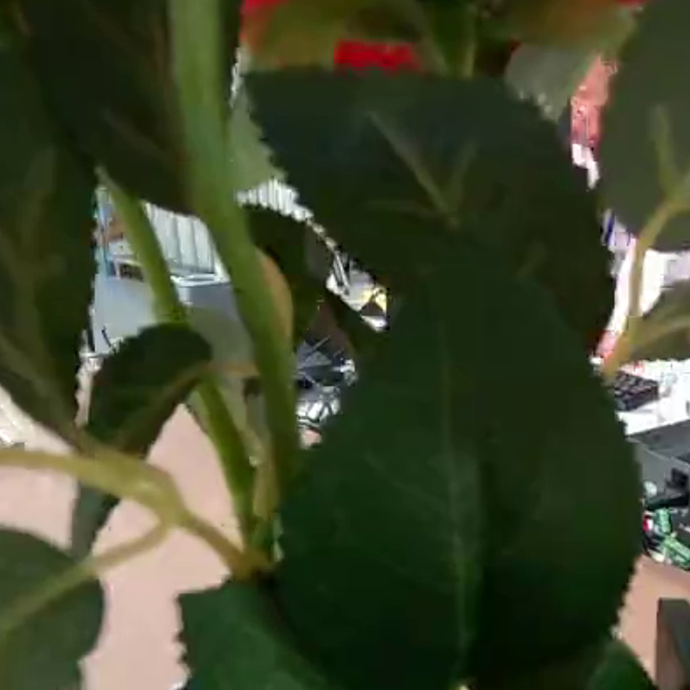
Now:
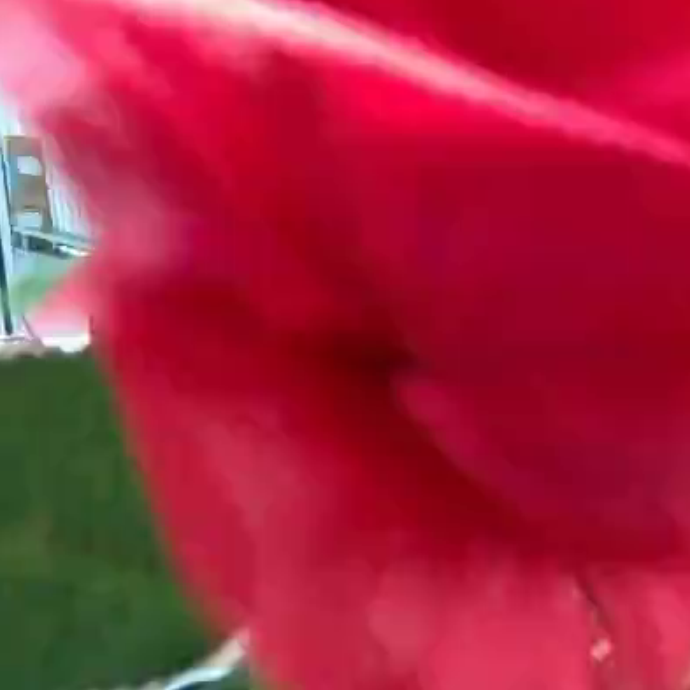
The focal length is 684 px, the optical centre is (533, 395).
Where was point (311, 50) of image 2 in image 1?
out of view
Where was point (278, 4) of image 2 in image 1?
out of view
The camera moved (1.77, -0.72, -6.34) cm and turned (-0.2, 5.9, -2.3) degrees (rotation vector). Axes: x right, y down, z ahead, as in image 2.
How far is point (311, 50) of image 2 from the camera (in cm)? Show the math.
In image 1: out of view, so can't triangulate
Estimated depth ≈ 7.4 cm
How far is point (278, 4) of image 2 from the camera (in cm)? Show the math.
In image 1: out of view, so can't triangulate
Estimated depth ≈ 7.6 cm
